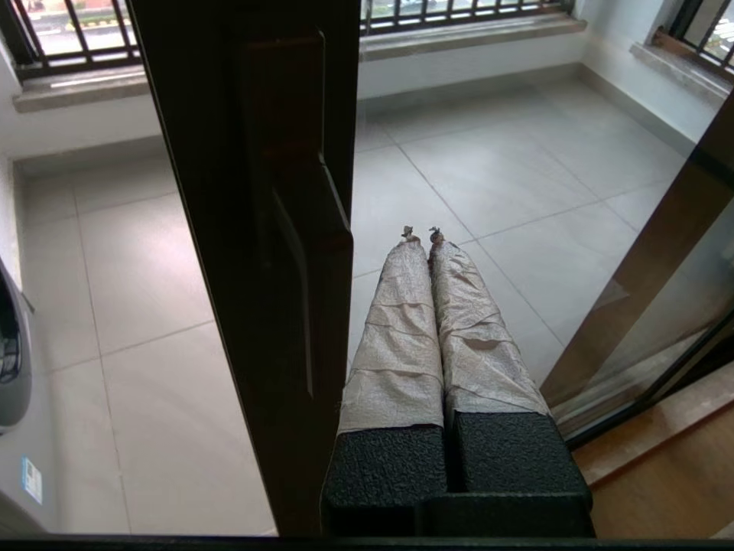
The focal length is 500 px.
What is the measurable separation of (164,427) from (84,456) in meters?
0.18

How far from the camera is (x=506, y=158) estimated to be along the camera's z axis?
2.06 m

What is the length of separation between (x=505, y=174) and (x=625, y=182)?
0.53 m

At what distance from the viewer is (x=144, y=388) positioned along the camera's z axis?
50.50 inches

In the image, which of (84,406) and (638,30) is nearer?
(84,406)

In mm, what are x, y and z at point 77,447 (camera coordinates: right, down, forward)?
(-674, 401, 1165)

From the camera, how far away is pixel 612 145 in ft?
7.20

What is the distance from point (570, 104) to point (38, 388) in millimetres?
2380

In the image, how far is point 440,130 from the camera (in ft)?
6.99

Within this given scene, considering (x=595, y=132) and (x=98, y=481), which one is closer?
(x=98, y=481)

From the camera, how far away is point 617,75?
7.801 feet

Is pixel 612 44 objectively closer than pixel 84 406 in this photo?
No

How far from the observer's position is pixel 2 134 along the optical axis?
5.529ft

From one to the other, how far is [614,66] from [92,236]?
2397 millimetres

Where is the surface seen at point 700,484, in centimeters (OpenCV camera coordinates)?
(86.7, 54.2, 124.0)

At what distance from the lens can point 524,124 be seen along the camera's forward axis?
2.21 m

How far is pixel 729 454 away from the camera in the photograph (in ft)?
4.26

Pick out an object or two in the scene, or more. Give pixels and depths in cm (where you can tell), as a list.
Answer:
- tiled balcony floor [505,177]: 198.5 cm
- small dark handle [297,229]
